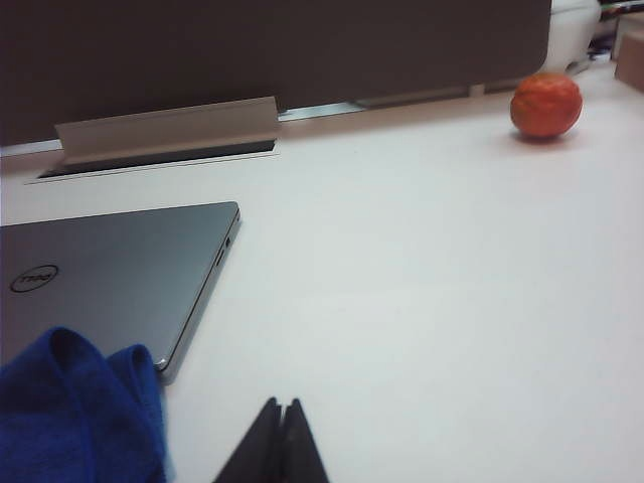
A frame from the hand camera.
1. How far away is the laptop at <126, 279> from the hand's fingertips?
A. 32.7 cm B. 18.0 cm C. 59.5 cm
A
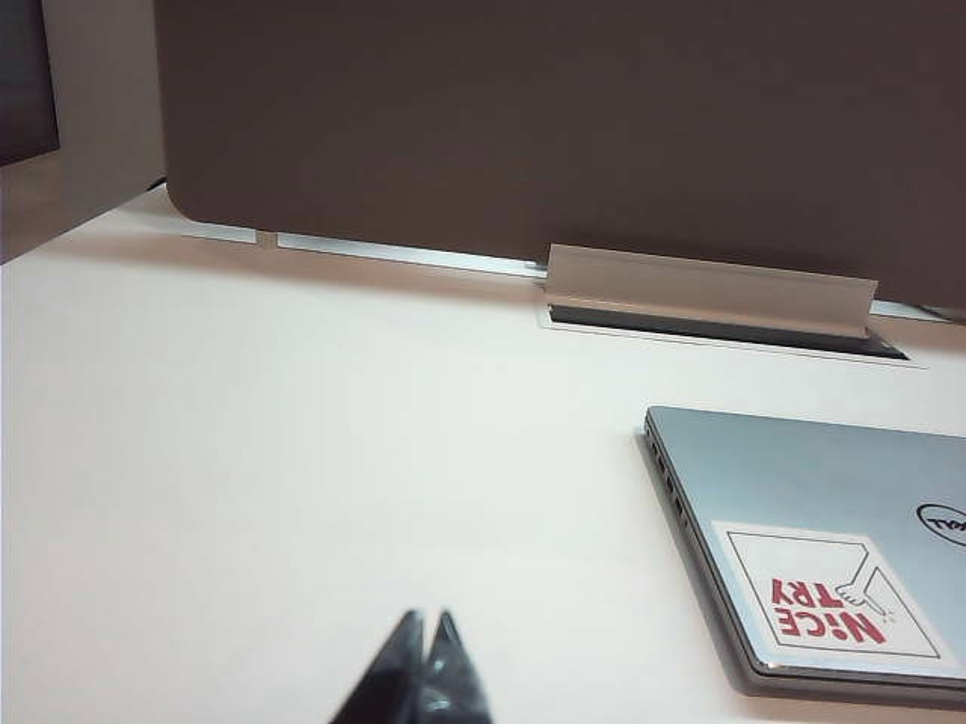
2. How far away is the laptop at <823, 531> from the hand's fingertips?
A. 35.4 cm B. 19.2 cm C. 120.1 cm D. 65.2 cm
A
